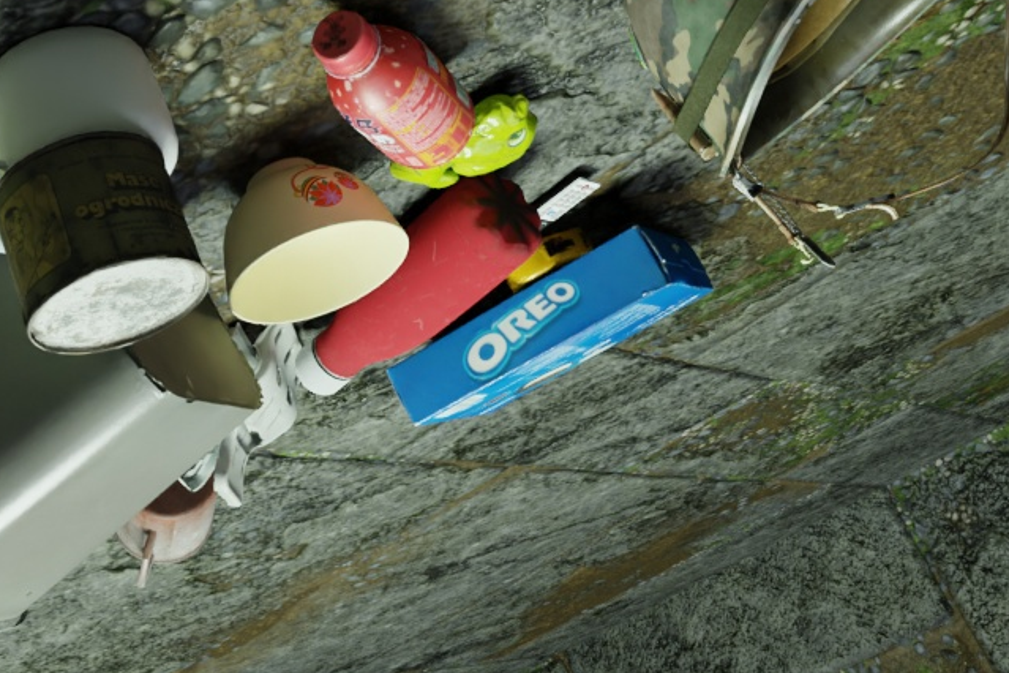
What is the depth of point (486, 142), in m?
0.920
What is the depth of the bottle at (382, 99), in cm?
81.8
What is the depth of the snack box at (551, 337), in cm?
120.2
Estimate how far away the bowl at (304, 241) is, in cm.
91.1
